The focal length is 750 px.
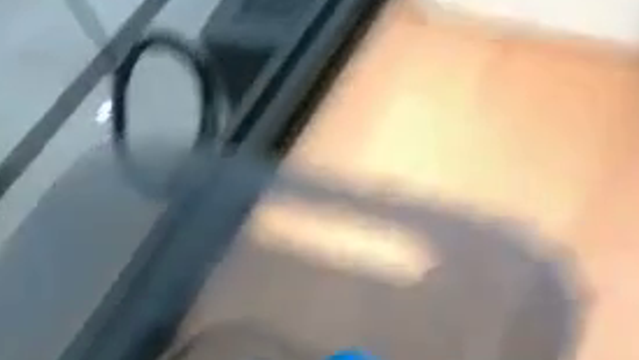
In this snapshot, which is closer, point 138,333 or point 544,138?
point 138,333

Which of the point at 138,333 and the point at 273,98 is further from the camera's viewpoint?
the point at 273,98

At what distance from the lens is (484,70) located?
1.053ft

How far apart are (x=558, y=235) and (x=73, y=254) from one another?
15.9cm

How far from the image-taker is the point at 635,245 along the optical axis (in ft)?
0.819

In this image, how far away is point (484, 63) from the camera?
32.3 centimetres

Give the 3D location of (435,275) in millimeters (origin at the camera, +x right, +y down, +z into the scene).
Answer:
(40, 33, 258)

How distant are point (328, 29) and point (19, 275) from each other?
0.591 ft

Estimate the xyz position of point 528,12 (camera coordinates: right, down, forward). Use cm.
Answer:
(8.7, -6.8, 32.2)

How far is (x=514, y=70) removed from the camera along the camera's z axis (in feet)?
1.041

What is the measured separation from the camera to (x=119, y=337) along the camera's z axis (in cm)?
24.3

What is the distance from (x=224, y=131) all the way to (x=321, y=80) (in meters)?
0.055

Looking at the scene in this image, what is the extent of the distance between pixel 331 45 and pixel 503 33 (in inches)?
2.93

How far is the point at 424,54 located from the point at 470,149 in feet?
0.201

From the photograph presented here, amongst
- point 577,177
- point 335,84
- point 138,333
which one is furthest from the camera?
point 335,84

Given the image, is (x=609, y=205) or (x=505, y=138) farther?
(x=505, y=138)

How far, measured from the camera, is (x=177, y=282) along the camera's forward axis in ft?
0.856

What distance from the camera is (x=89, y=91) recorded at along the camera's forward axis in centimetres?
184.9

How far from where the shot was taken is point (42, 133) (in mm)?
1785

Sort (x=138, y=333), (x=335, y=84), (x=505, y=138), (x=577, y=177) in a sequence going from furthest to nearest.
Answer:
(x=335, y=84) → (x=505, y=138) → (x=577, y=177) → (x=138, y=333)

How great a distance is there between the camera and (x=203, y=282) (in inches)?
10.69

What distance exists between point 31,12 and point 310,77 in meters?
2.038

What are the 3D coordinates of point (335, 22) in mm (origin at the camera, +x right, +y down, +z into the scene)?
(7, -66, 333)
